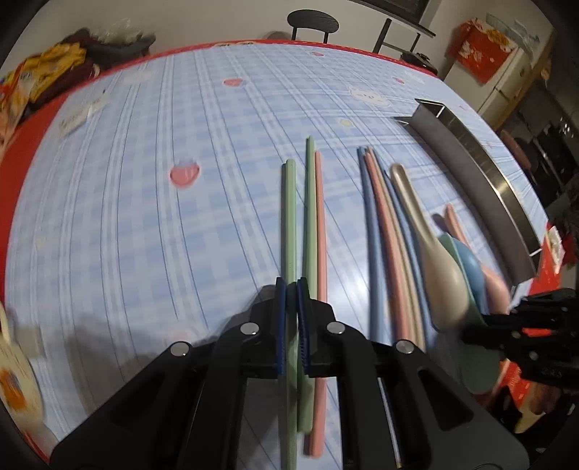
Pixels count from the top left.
How much distance lies between point (326, 263) and point (425, 98), point to point, in cm? Just the number.
Answer:
44.0
How much distance lies between point (258, 272) and point (190, 81), point to point, in cm? Just the number.
Answer:
25.9
How much distance lies between point (290, 353) and point (135, 366), point to point, in cm? Just the number.
Answer:
9.4
How much extra distance from the camera does point (326, 263) have compared with point (209, 360), in cm? Just the number.
Answer:
7.7
What's the z-distance of point (258, 272) from the camera, in cm? Just the number.
Answer:
13.1
From the camera, how far is point (135, 366), in cm? Just the number.
Answer:
9.0
From where the camera stands, is point (290, 353) or point (425, 98) closer?
Answer:
point (290, 353)
